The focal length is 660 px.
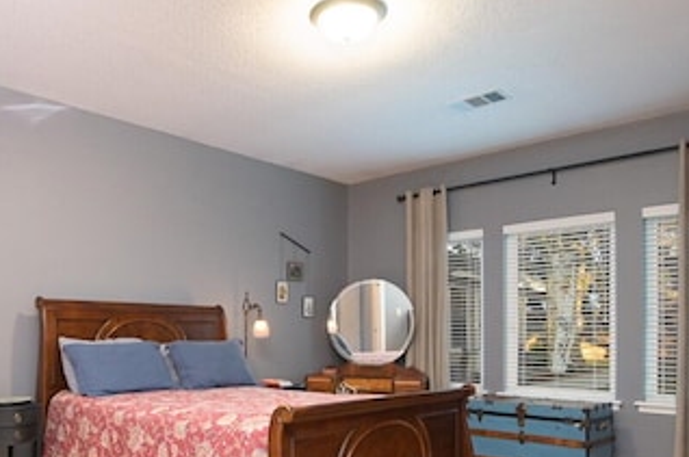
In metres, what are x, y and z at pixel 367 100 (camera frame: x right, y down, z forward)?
(0.12, -0.82, 4.54)

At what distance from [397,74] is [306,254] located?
2.44 m

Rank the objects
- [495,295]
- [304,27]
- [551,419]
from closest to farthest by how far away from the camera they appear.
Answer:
[304,27], [551,419], [495,295]

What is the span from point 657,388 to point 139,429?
3736mm

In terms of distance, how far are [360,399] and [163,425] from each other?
0.96 meters

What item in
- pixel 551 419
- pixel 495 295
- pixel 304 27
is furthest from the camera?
pixel 495 295

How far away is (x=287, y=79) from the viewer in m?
4.14

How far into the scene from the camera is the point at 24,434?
11.0 ft

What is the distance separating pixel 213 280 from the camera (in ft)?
17.2

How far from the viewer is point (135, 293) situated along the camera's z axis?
4.62m

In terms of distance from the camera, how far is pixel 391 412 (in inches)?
124

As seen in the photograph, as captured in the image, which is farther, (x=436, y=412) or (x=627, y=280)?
(x=627, y=280)

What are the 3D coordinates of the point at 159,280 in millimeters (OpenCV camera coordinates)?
(-1404, 392, 4807)

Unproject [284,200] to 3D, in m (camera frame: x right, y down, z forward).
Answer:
(-0.56, -0.24, 6.03)

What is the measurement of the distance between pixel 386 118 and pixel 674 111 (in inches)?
76.9

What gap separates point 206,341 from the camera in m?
4.78

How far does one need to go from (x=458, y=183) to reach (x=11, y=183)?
12.0 ft

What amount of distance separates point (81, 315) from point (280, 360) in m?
2.10

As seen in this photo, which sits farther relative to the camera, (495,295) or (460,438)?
(495,295)

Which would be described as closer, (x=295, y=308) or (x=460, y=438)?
(x=460, y=438)

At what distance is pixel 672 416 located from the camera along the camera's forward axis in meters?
4.82

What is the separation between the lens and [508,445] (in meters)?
4.89

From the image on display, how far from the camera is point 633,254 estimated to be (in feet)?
16.8
